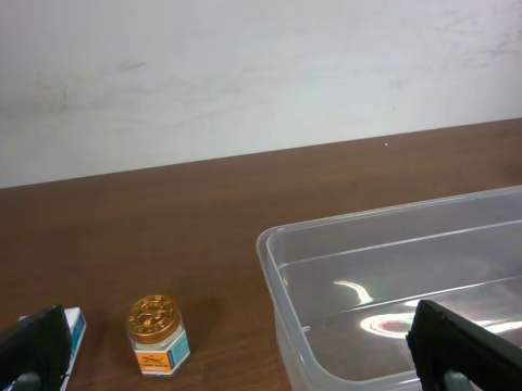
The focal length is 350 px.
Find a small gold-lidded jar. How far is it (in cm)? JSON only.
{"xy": [157, 332], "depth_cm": 24.5}
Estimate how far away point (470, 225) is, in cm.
29.0
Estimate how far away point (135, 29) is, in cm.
51.4
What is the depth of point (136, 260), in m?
0.395
